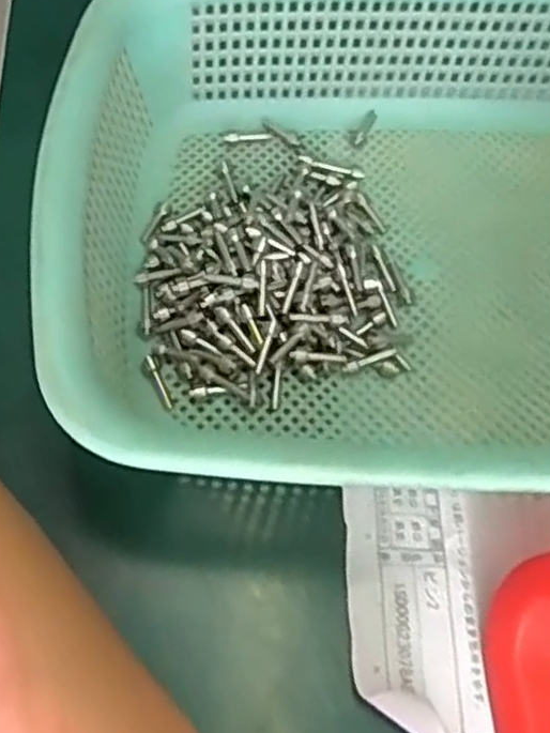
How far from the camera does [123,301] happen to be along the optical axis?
12.19 inches

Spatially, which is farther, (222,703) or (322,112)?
(322,112)

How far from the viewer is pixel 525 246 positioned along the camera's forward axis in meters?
0.355

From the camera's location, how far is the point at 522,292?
1.136 ft

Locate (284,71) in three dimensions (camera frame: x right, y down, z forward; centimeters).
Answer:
(0.4, -14.2, 35.3)

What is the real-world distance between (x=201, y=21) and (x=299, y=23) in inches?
1.74

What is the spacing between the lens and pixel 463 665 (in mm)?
288

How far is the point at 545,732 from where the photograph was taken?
0.270m

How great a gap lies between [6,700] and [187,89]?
0.265 meters

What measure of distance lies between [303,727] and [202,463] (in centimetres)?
10.6

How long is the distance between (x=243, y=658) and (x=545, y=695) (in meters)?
0.098

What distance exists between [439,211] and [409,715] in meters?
0.207

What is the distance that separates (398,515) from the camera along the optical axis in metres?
0.306

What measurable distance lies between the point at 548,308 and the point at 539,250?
0.029 meters

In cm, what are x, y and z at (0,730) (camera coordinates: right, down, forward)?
(-7.2, 9.3, 21.0)

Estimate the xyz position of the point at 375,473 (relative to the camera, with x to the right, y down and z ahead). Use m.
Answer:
(0.028, 0.029, 0.233)

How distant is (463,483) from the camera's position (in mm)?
234

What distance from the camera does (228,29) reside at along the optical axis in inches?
13.05

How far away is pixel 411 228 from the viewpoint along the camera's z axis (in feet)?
1.165
